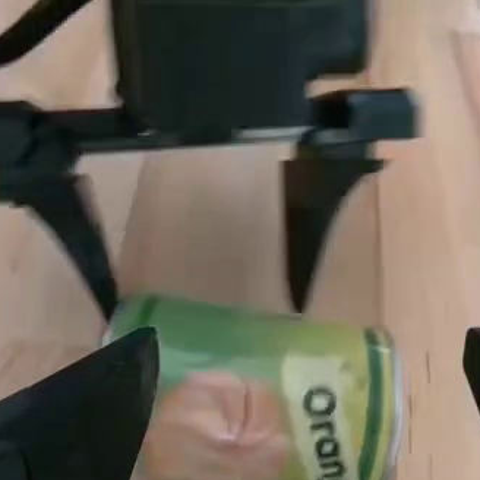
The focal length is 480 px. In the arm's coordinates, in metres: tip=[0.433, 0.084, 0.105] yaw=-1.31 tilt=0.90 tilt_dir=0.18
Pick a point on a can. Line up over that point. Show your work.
Can: pixel (275, 416)
Spot straight below the gripper: (290, 401)
Gap right in the image ≈ -0.004 m
Gap up in the image ≈ -0.004 m
Image right, in the arm's axes = (cos(yaw), sin(yaw)) = (cos(-1.31), sin(-1.31)) = (0.258, -0.966)
Image up, in the arm's axes = (-sin(yaw), cos(yaw)) = (0.966, 0.258)
Move = gap right × image right + gap up × image up = -0.004 × (0.258, -0.966) + (-0.004) × (0.966, 0.258) = (-0.005, 0.003) m
New position = tip + move = (0.433, 0.084) + (-0.005, 0.003) = (0.428, 0.087) m
Distance to move = √((-0.005)² + 0.003²) = 0.006 m
Lined up before the move (within 0.02 m)? 0.006 < 0.02, so yes
